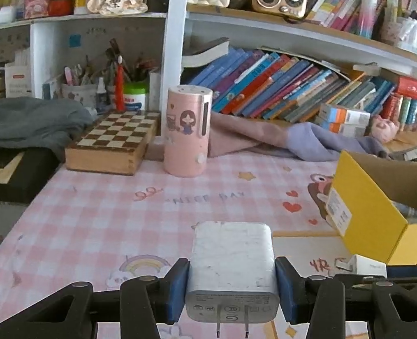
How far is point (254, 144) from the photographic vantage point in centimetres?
71.6

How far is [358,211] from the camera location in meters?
0.409

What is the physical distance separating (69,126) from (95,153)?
5.57 inches

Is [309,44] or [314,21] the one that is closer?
[314,21]

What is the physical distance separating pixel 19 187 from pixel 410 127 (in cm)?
104.3

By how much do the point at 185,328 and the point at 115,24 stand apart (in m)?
0.942

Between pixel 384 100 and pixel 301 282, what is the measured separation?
91.1 centimetres

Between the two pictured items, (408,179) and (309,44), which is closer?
(408,179)

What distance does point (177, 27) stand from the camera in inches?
25.81

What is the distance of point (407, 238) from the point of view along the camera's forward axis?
0.299 meters

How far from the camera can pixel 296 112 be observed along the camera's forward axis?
84.1 cm

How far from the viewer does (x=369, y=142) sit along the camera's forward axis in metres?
0.767

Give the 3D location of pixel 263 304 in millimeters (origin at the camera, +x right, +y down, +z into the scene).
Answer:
(23, 57, 120)

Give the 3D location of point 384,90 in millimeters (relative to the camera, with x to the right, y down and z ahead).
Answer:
(528, -249, 807)

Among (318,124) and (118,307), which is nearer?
(118,307)

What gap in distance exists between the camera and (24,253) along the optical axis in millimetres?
359

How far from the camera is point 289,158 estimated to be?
28.30 inches

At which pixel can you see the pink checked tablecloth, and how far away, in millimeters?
[102,211], 466 millimeters
